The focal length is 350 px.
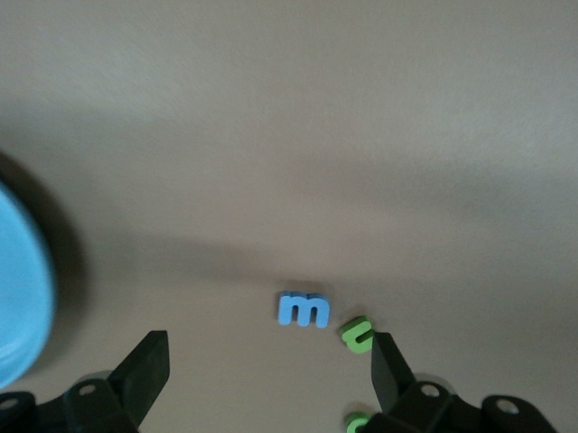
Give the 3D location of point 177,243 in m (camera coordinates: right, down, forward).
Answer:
(-0.082, 0.016, 0.251)

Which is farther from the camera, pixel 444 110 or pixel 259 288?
pixel 259 288

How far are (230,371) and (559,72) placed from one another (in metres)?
0.311

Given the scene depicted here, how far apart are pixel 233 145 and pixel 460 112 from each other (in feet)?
0.494

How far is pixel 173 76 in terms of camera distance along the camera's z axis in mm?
223

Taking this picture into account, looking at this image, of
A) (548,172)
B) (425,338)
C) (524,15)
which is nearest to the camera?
(524,15)

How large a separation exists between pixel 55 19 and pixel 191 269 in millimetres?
181

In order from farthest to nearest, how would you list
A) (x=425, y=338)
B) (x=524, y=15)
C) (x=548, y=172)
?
(x=425, y=338) > (x=548, y=172) > (x=524, y=15)

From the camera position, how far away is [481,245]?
0.251 meters

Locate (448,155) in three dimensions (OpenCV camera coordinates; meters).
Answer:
(0.105, -0.044, 0.235)

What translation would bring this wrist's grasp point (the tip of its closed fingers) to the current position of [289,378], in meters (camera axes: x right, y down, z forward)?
(0.008, 0.064, 0.115)

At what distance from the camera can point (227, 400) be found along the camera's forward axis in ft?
0.932

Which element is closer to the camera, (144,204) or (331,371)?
(144,204)

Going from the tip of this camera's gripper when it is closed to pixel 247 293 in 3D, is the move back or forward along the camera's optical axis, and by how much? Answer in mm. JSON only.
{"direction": "forward", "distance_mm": 96}

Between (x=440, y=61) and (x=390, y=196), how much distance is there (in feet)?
0.296

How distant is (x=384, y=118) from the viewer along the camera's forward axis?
229mm

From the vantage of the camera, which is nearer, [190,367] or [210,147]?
[210,147]

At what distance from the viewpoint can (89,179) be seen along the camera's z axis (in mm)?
240

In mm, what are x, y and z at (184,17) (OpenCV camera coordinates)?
(-66, -125, 214)

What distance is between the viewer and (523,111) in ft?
0.743

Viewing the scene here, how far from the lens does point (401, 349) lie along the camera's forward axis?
10.72 inches

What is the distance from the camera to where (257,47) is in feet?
0.717

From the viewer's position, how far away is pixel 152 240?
251 mm

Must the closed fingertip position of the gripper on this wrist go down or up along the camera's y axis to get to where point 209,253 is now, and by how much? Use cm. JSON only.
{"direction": "up", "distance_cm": 3.8}

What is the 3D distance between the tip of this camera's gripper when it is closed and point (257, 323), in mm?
105

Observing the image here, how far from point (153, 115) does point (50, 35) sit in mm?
78

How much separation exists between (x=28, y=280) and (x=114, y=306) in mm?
62
